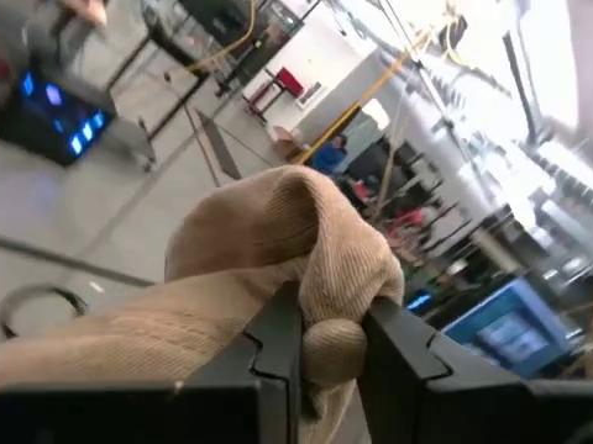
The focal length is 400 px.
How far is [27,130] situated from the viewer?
226.4 cm

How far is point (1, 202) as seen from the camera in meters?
1.89

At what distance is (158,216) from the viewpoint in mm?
2722

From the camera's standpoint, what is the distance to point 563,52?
10.415ft

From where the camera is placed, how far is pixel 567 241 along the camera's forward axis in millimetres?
4096

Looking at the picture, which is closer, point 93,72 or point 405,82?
point 93,72

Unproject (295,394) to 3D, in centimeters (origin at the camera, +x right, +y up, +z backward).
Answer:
(0.0, -3.0, -6.8)

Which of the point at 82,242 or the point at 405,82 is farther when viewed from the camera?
the point at 405,82

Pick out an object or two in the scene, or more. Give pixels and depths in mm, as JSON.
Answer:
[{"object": "hat", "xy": [258, 247], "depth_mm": 137}]

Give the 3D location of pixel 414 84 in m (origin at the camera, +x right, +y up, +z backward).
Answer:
(1.262, 1.478, -4.325)

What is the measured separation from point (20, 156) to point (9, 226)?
1.888ft

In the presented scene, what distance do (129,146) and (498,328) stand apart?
2.60 m

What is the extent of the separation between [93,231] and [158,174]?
0.99 meters

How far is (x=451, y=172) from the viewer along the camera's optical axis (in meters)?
4.48

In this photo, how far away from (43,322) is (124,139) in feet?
5.22

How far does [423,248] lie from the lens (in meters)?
4.68

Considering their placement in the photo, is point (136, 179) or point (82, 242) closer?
point (82, 242)

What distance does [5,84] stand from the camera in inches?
92.94
